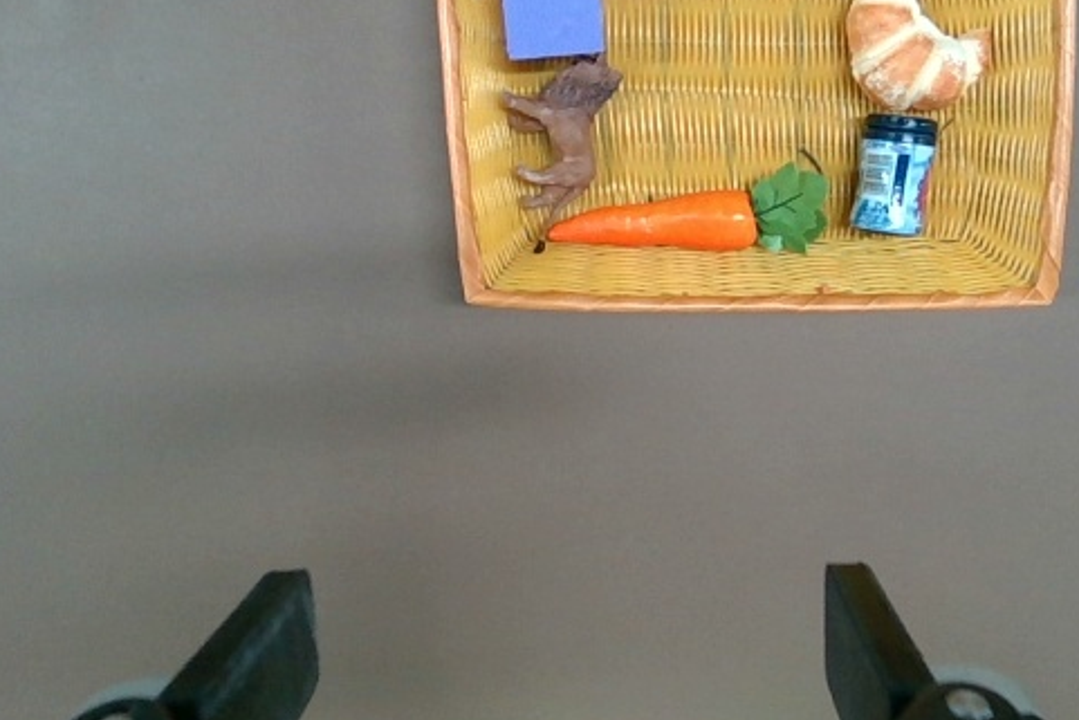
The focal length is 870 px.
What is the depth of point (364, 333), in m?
0.627
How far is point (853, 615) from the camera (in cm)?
13.0
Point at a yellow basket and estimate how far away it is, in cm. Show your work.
Position in the image: (752, 285)
Opposite edges: (445, 77), (1073, 77)
Size in the image = 1073 - 445 = 628 px
Actual size ≈ 39.7 cm
Depth = focal length · actual size / size in the image = 870 · 39.7 / 628 = 55.0 cm
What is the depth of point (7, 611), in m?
0.652
